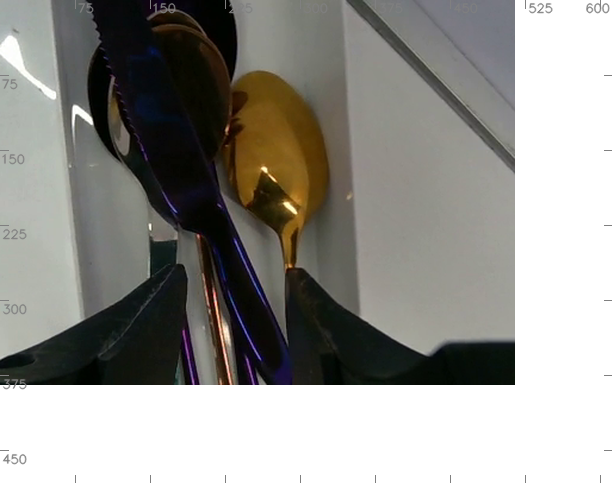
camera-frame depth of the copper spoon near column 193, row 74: 6.5 inches
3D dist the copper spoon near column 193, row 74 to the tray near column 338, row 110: 2.3 inches
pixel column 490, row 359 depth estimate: 1.3 inches
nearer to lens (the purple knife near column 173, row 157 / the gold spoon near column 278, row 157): the purple knife
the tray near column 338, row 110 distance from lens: 7.2 inches
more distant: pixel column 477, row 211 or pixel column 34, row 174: pixel column 477, row 211
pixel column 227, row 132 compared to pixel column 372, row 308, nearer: pixel column 227, row 132
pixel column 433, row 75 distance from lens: 9.2 inches
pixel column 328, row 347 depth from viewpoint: 3.1 inches
